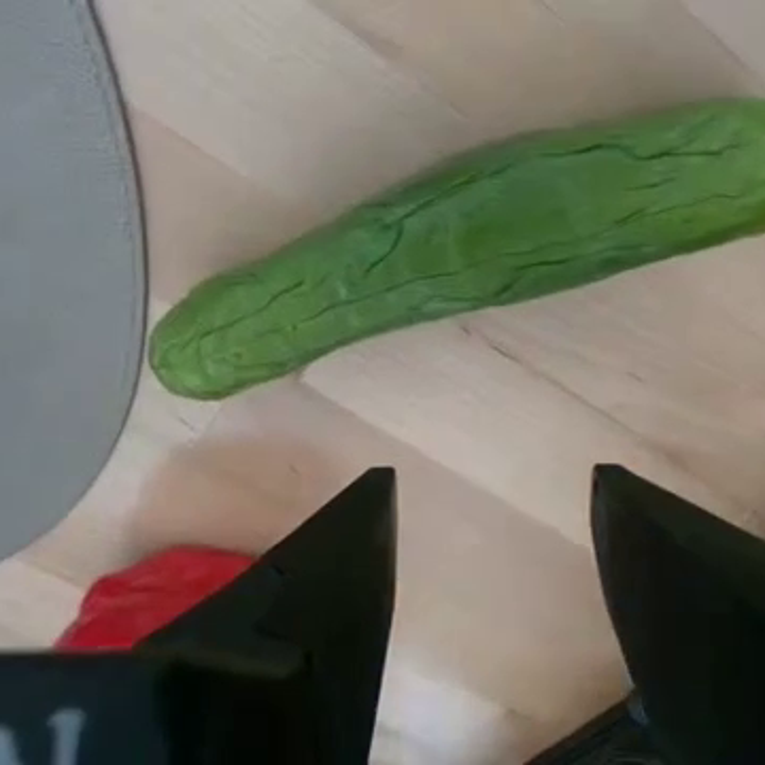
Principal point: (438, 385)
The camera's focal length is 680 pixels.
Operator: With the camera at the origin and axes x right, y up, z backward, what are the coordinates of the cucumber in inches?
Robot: (0.5, 1.3, -5.8)
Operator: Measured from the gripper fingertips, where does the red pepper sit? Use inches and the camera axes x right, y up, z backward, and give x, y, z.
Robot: (-4.0, -2.3, -4.9)
